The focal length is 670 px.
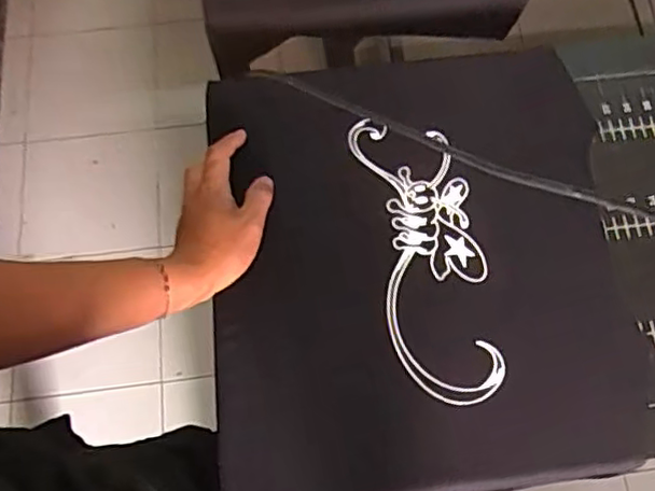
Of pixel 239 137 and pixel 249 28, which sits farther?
pixel 249 28

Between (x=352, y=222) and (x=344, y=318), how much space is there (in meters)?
0.091

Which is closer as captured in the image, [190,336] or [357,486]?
[357,486]

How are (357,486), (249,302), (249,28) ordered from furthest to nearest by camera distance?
(249,28) > (249,302) > (357,486)

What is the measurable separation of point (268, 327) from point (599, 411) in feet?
0.935

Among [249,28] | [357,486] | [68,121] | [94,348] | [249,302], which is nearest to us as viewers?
[357,486]

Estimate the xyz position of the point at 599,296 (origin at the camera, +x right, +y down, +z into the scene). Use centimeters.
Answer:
(23.7, 4.5, 56.3)

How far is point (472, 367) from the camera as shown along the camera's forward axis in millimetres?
550

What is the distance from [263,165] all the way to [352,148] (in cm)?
8.6

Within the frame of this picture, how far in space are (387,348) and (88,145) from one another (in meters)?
1.519

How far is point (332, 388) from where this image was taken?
55.9 centimetres

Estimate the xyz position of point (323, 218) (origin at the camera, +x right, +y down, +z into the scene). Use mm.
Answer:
(-2, -25, 617)

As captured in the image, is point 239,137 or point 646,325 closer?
point 646,325

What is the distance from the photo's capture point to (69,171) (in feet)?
6.163

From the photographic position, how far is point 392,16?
72.9 centimetres

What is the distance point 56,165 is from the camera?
1.879m

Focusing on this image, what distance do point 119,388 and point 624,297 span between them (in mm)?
1234

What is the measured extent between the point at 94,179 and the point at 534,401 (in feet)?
5.053

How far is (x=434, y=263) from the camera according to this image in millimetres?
593

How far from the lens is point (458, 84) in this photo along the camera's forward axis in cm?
66.4

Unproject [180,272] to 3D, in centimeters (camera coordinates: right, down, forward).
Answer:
(-11.5, 2.2, 54.8)

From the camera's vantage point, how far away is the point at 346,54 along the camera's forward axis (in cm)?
78.5

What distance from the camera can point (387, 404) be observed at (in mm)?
551
